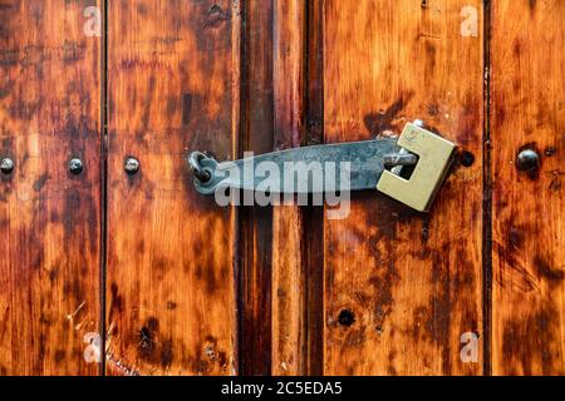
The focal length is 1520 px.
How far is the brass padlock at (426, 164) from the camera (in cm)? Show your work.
Endpoints: (434, 132), (399, 201)
Physical size ~ 6.8 cm
Apparent size = sqrt((434 - 399)**2 + (201 - 132)**2) = 77 px
Depth = focal length * physical size / apparent size = 1520 * 6.8 / 77 = 134.2 cm
